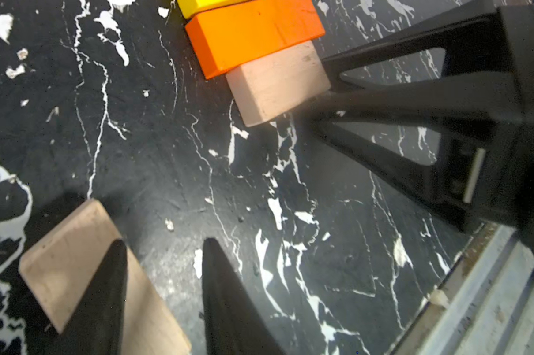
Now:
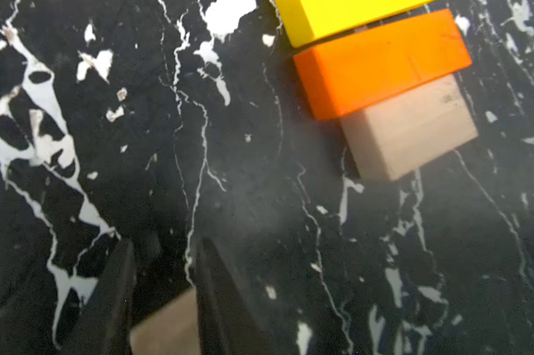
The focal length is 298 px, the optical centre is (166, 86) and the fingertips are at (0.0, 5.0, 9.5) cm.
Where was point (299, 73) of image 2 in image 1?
[190, 40]
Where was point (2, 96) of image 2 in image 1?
out of view
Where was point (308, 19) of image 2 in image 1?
out of view
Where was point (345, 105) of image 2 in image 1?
[226, 62]
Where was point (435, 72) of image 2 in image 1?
[297, 38]
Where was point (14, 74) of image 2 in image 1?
out of view
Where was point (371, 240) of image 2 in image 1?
[256, 176]
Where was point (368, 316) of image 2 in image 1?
[255, 239]
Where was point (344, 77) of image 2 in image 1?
[224, 39]
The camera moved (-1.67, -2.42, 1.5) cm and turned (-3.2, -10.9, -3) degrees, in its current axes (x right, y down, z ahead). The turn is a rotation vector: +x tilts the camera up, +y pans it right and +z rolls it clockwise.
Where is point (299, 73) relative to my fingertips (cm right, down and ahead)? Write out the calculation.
In image 1: (190, 40)
Lens distortion: small
With the camera's turn undone = (190, 40) rotated by (3.2, 10.9, 3) degrees = (252, 24)
Parallax in y = 24 - 73 = -49 px
Pixels from centre = 24 - 86 = -62 px
Depth = (focal length * move down - pixels from centre * move ahead) / parallax = (298 * (-2.42) - (-62) * 1.5) / (-49) = (-721.16 - (-93)) / (-49) = -628.16 / (-49) = 12.8 cm
Right of the camera = (x - centre x) * depth / focal length = (299 - 166) * 12.8 / 298 = 5.7 cm
Down from the camera = (y - centre y) * depth / focal length = (73 - 86) * 12.8 / 298 = -0.6 cm
Offset = (right, down, depth) - fingertips = (5.7, -0.6, 12.8) - (0.0, 5.0, 9.5) = (5.7, -5.6, 3.3) cm
Between the fingers? no
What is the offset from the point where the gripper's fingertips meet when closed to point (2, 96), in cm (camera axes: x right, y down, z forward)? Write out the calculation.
In image 1: out of view, so can't triangulate
Depth ~ 10.1 cm
Right of the camera = (x - centre x) * depth / focal length = (2 - 166) * 10.1 / 298 = -5.6 cm
Down from the camera = (y - centre y) * depth / focal length = (96 - 86) * 10.1 / 298 = 0.3 cm
Offset = (right, down, depth) - fingertips = (-5.6, 0.3, 10.1) - (0.0, 5.0, 9.5) = (-5.6, -4.7, 0.6) cm
Between the fingers? no
